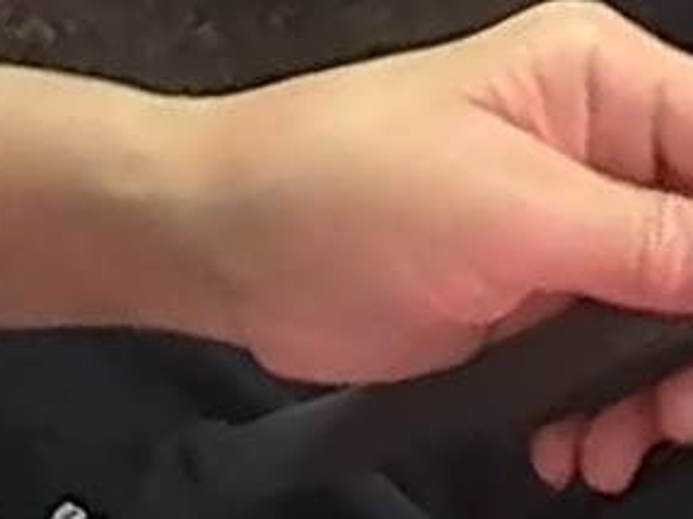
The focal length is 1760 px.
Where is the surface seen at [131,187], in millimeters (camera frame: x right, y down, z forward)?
(-39, -13, 328)

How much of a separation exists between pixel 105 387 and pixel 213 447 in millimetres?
108

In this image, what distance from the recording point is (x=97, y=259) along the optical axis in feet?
1.13

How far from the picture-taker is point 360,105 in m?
0.32

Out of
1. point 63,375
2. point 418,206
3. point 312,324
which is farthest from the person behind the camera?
point 63,375

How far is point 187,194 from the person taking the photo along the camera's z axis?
321 millimetres

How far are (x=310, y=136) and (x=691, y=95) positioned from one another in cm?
7.1

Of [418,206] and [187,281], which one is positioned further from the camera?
[187,281]

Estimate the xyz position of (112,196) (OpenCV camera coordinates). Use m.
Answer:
(-0.043, -0.012, 0.330)

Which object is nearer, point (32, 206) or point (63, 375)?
point (32, 206)

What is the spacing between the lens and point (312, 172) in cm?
31.0

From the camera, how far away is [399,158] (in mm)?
307

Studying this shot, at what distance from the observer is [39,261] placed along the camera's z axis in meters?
0.35

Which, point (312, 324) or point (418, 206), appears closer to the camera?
point (418, 206)

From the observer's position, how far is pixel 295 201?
1.019ft

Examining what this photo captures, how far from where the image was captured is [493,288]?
315 millimetres

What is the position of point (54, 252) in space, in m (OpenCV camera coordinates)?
(-0.056, -0.001, 0.348)

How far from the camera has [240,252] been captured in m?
0.32

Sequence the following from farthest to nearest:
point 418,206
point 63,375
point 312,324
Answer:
point 63,375
point 312,324
point 418,206

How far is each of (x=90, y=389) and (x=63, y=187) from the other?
177mm

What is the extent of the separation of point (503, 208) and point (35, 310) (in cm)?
11.1
